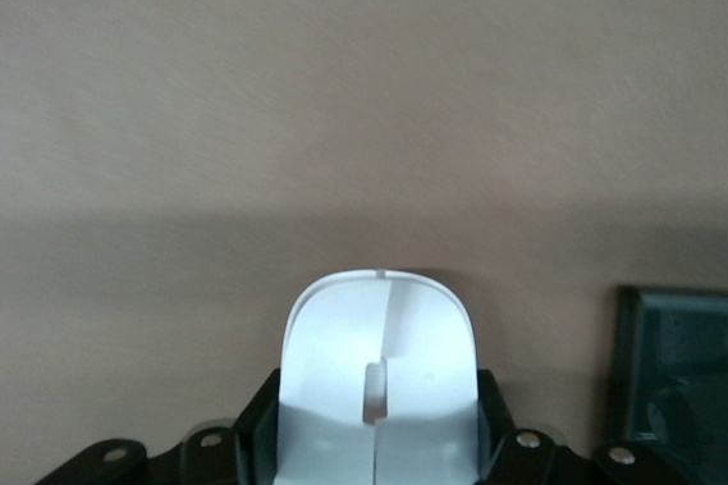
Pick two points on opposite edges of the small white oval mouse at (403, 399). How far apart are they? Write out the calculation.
Physical size: about 5.2 cm
Endpoints: (279, 399), (476, 399)
Apparent size = 476 - 279 = 197 px
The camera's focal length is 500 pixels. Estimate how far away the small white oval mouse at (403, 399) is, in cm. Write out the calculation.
Distance from the camera = focal length * physical size / apparent size = 500 * 5.2 / 197 = 13.2 cm
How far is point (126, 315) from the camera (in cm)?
16.5
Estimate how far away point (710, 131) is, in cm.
15.0
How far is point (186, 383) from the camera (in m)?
0.166
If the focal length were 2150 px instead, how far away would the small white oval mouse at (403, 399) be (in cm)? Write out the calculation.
Distance from the camera = focal length * physical size / apparent size = 2150 * 5.2 / 197 = 56.8 cm
